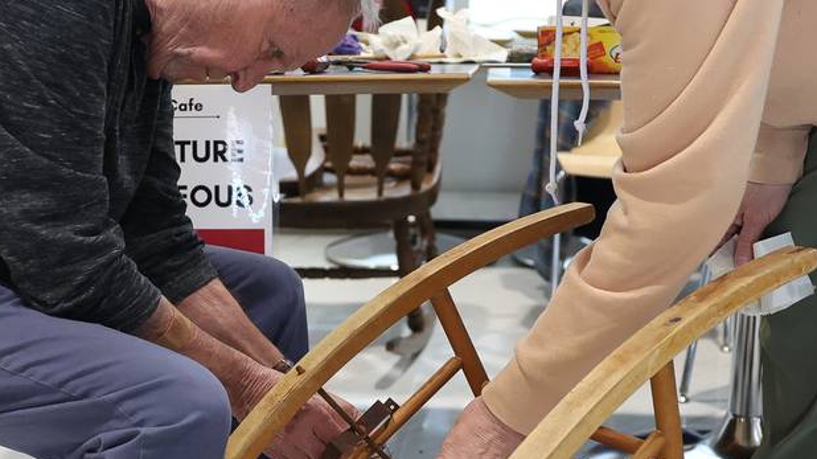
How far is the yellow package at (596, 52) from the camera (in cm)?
265.2
